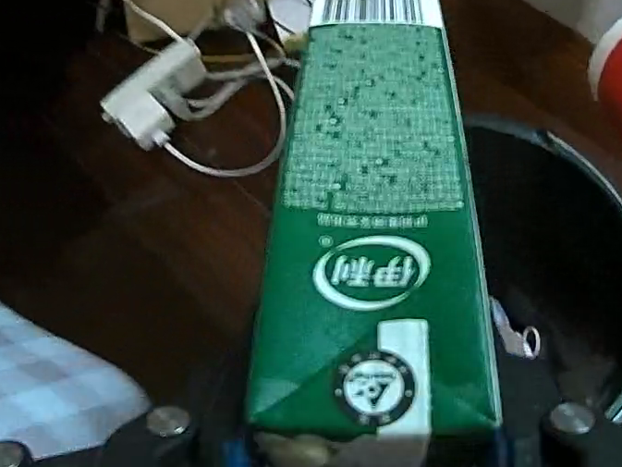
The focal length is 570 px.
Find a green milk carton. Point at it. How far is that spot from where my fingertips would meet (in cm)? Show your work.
Where the fingertips would meet: pixel (366, 317), depth ≈ 13.1 cm
Green milk carton: pixel (374, 400), depth ≈ 7.8 cm
Forward = object depth − fingertip depth = 7.8 − 13.1 = -5.3 cm
Right of the fingertips ≈ 0.1 cm
Down from the fingertips ≈ -0.1 cm
Straight-line distance = √(forward² + right² + down²) = √((-5.3)² + 0.1² + (-0.1)²) = 5.3 cm
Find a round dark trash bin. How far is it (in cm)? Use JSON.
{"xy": [569, 263], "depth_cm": 40.8}
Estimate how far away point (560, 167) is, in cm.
37.3
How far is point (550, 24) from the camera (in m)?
0.75
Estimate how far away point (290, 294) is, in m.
0.09
